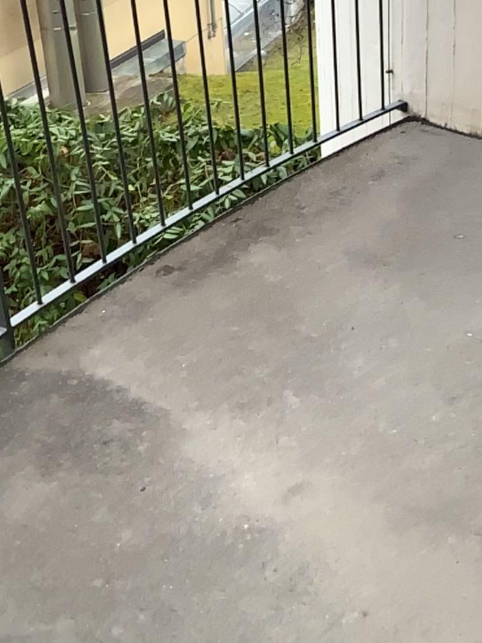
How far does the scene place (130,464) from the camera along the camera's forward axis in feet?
7.45

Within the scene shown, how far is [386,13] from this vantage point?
3.96 metres

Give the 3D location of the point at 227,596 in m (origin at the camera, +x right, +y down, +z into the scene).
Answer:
(-0.02, 0.46, 1.93)

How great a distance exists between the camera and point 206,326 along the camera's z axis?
273 centimetres

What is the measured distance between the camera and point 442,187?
11.1 ft

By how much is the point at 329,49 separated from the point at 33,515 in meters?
2.53

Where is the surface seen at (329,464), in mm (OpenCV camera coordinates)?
(180, 284, 2226)

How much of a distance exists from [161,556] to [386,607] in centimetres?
42

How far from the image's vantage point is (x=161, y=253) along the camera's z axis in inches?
121

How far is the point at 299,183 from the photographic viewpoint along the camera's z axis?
3501mm

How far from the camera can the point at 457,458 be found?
87.1 inches

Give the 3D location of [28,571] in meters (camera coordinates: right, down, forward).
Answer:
(-0.37, 0.43, 2.03)

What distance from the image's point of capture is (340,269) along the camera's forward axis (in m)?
2.94

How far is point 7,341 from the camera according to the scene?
266 centimetres
